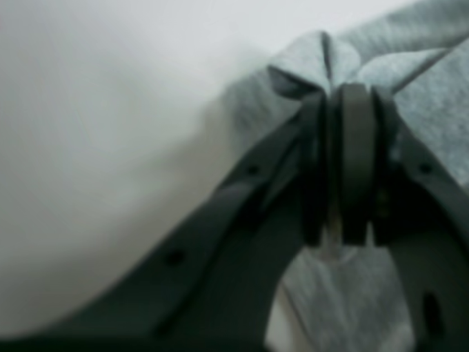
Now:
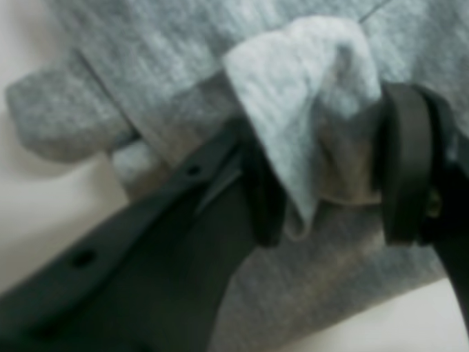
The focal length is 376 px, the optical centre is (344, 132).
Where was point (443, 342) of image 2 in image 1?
out of view
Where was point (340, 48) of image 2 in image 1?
moved
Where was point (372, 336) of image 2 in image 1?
out of view
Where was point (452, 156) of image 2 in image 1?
on the gripper
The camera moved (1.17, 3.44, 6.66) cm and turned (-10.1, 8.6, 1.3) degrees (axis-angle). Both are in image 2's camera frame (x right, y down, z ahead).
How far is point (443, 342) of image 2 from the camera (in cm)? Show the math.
Match in image 1: out of view, so can't triangulate
Estimated depth ≈ 13.5 cm
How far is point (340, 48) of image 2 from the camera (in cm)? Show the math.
Match in image 1: it moved, so can't triangulate
Estimated depth ≈ 9.8 cm
